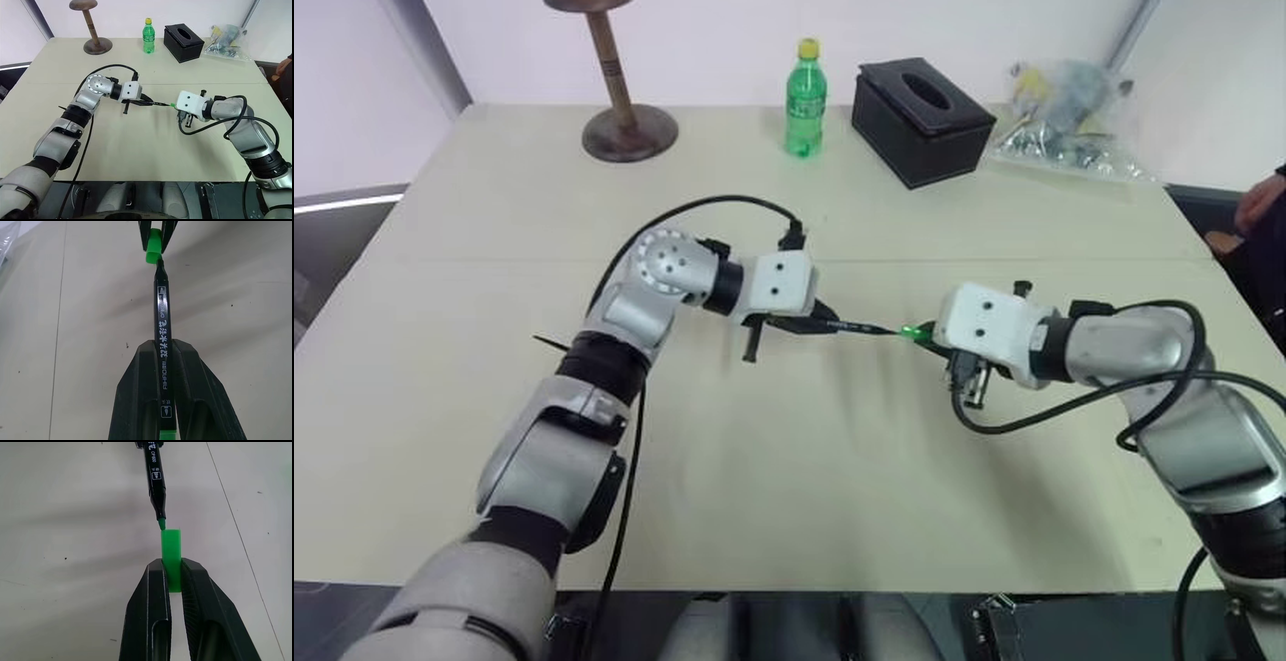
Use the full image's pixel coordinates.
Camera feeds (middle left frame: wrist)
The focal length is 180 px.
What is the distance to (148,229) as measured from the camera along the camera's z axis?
4.76 inches

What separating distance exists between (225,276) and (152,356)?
158 millimetres

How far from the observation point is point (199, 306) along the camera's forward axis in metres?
0.190

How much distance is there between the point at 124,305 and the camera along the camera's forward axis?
0.236 meters

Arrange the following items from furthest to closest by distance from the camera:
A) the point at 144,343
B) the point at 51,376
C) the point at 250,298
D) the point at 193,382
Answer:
the point at 51,376
the point at 250,298
the point at 144,343
the point at 193,382

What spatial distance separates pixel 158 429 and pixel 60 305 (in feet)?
0.972

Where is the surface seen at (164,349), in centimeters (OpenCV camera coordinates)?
(0.9, 0.9, 8.8)

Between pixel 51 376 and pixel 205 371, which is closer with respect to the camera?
pixel 205 371

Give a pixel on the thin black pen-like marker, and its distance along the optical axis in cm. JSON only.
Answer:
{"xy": [162, 326], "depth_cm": 9.5}

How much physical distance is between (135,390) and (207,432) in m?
0.028

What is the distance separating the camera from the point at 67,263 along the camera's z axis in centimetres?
35.8

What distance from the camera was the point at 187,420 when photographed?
6.3 centimetres

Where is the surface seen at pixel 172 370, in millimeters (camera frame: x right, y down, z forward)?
(12, 18, 82)

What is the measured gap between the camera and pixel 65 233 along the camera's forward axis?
42.8 cm

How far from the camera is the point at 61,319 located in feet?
0.936

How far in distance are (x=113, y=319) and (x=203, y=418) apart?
7.43 inches

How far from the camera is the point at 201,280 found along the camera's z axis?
20.2 centimetres

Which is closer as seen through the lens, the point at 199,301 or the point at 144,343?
the point at 144,343
